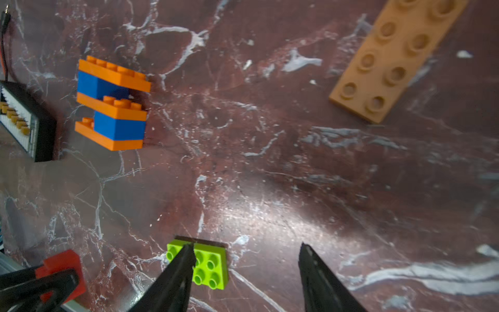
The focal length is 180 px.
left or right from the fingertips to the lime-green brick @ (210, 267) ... left
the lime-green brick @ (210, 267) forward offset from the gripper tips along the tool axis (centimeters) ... 3.5
